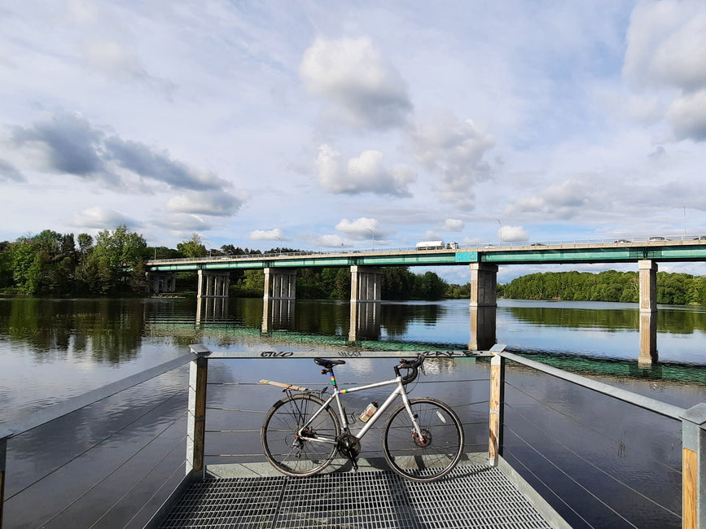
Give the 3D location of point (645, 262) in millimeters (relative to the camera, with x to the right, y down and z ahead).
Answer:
(29288, -187, 46411)

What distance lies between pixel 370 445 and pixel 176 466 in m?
3.36

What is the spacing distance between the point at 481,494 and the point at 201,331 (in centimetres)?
3354

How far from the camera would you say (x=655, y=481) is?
7.97 m

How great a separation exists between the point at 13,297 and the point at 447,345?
77625 millimetres

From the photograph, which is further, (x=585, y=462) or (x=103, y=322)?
(x=103, y=322)

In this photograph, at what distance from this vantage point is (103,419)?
42.2 ft

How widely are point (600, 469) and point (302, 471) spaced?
5.67m

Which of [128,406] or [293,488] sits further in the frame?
[128,406]

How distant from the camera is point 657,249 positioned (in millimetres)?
45415

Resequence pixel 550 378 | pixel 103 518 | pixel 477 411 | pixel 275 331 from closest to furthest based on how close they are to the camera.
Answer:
1. pixel 103 518
2. pixel 477 411
3. pixel 550 378
4. pixel 275 331

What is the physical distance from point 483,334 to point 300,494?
112ft

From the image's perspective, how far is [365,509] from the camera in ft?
16.1

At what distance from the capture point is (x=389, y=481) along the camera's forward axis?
5.49 m

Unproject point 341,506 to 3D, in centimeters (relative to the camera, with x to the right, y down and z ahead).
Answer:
(-8, 235, 495)

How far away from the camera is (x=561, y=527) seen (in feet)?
13.7

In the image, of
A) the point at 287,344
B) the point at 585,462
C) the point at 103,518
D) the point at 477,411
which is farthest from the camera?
the point at 287,344

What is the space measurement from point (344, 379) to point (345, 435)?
11644mm

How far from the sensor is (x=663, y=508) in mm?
6981

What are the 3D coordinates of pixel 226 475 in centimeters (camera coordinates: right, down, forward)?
(-128, 223, 558)

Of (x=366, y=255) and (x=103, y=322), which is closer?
(x=103, y=322)

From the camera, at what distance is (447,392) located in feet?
48.7

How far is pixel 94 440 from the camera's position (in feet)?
36.9
